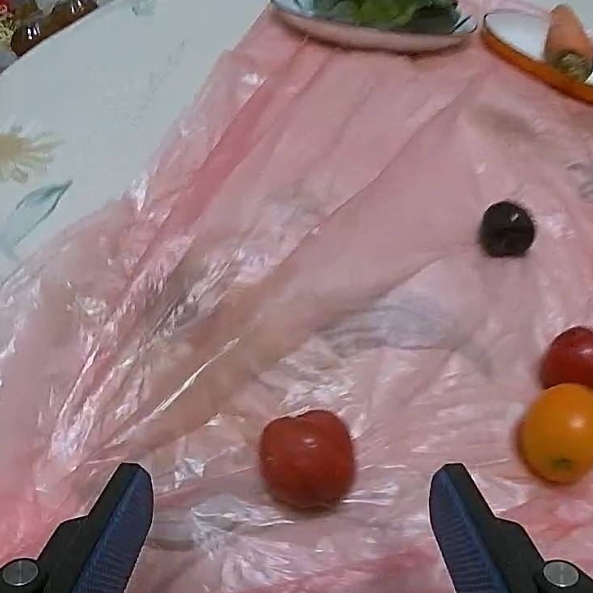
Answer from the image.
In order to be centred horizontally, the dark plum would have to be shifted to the left.
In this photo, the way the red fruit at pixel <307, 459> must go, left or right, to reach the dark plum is right.
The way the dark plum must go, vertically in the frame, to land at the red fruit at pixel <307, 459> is down.
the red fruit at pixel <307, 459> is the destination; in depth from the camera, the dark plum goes closer
